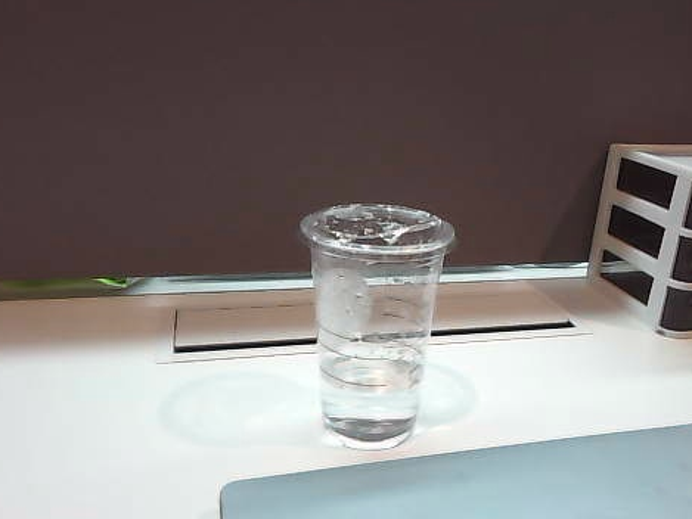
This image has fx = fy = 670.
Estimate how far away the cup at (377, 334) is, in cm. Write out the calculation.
Physical size ≈ 15.9 cm
Edges: (377, 205), (377, 448)
Size in pixels = 448 - 205 = 243 px
Distance = focal length × physical size / size in pixels = 670 × 15.9 / 243 = 43.8 cm
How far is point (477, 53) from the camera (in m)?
0.64
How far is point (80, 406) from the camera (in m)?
0.47
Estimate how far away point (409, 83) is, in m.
0.64
